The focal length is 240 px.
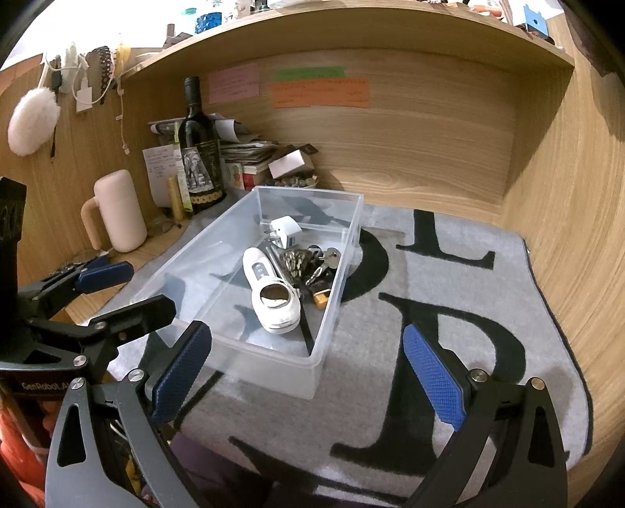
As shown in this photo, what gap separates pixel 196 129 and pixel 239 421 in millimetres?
424

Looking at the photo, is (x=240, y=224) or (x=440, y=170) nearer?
(x=240, y=224)

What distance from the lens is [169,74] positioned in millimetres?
376

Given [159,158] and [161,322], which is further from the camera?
[159,158]

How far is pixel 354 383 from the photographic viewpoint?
175 millimetres

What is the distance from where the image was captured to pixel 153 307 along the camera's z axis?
10.9cm

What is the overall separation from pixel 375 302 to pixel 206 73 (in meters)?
0.630

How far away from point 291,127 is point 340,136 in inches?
4.35

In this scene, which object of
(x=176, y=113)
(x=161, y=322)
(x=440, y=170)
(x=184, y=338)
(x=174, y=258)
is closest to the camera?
(x=184, y=338)

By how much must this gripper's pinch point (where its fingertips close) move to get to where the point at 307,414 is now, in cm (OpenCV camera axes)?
(-0.1, 8.1, 2.4)

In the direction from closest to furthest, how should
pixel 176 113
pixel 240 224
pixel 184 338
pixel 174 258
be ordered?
pixel 184 338 < pixel 174 258 < pixel 240 224 < pixel 176 113

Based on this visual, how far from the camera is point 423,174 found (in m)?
0.435

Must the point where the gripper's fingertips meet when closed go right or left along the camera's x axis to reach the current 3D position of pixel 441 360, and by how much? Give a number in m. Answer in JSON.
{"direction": "right", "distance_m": 0.048}

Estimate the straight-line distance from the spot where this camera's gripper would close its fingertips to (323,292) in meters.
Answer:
0.121

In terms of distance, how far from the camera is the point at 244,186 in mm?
459

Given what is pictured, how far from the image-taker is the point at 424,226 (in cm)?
38.3

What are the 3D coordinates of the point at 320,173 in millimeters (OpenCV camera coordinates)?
(28, -187, 508)

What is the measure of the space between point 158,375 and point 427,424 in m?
0.181

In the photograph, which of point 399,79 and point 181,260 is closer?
point 181,260

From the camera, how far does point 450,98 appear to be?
12.77 inches

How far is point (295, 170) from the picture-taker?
45.2 cm

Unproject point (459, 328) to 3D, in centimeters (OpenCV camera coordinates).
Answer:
(16.0, 7.5, 20.9)

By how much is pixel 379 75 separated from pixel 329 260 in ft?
1.243

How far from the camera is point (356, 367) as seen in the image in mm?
188

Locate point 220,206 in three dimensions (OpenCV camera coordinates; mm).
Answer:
(-164, -96, 423)

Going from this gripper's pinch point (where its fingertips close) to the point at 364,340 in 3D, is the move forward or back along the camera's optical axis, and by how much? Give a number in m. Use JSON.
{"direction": "forward", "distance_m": 0.083}
